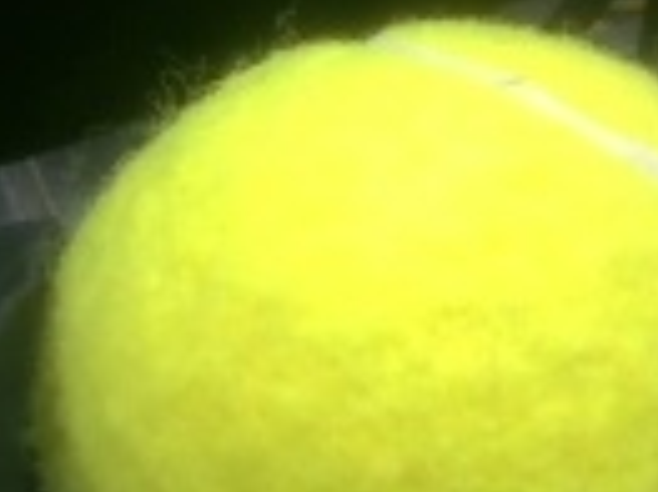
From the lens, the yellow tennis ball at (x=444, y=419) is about 7 centimeters away.
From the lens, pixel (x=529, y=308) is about 7 centimeters away.
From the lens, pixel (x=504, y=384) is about 7 centimeters away.
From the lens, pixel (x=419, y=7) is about 131 centimeters away.
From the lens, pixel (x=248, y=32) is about 122 centimeters away.
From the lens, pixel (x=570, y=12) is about 142 centimeters away.
